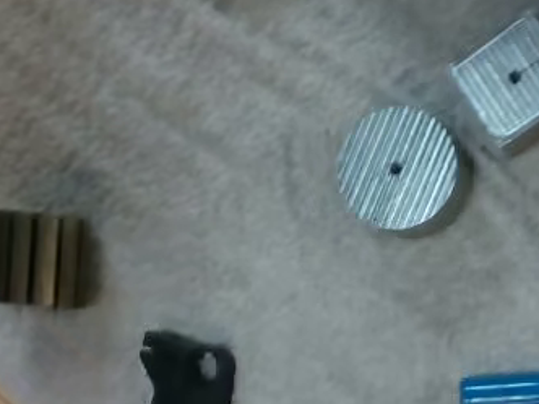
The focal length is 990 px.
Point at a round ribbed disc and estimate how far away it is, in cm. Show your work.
Position in the image: (400, 158)
Opposite edges: (398, 107), (398, 231)
Size in pixels = 231 − 107 = 124 px
True size ≈ 4.9 cm
Depth = focal length × true size ÷ size in pixels = 990 × 4.9 ÷ 124 = 39.1 cm
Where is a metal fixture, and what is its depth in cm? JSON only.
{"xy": [518, 81], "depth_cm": 37.9}
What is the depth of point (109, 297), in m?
0.452
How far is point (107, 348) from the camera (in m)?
0.451
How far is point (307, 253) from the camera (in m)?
0.429
